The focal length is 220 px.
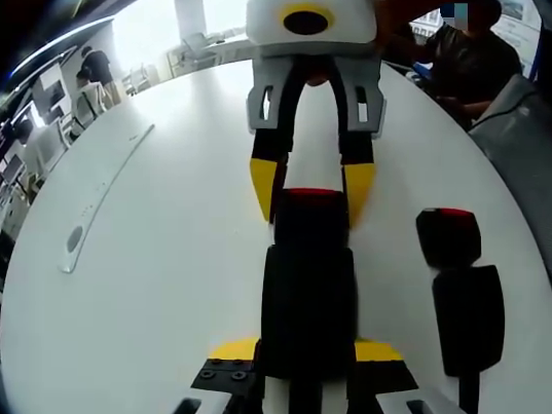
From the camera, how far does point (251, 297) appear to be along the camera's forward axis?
0.14 m

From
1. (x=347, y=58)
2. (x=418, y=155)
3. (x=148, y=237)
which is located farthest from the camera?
(x=418, y=155)

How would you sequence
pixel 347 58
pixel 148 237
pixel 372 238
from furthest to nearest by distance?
pixel 148 237 → pixel 372 238 → pixel 347 58

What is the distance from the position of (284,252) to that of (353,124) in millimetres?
97

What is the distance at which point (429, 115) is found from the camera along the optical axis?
0.949 ft

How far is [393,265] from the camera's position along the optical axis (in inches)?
5.52

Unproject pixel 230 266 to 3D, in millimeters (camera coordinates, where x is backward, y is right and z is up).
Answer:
(-157, -35, -44)

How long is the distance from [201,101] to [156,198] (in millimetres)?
261

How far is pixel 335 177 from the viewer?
0.664ft

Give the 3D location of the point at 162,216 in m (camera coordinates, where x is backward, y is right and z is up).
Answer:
(-0.199, -0.114, -0.006)

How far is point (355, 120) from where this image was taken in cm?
13.5

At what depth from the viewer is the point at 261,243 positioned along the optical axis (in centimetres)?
16.6

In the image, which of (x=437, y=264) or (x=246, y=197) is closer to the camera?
(x=437, y=264)

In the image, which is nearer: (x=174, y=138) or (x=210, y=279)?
(x=210, y=279)

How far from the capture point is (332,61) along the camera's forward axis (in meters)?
0.13

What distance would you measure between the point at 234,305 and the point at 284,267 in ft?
0.17

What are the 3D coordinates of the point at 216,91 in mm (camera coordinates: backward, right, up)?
(-407, -131, 247)

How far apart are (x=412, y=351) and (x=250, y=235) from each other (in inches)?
5.88

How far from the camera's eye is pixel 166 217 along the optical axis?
0.20m

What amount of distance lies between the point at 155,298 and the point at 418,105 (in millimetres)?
482

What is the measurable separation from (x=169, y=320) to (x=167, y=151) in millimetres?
228

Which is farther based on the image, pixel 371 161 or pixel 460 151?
pixel 460 151

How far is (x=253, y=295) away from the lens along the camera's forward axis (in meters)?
0.14
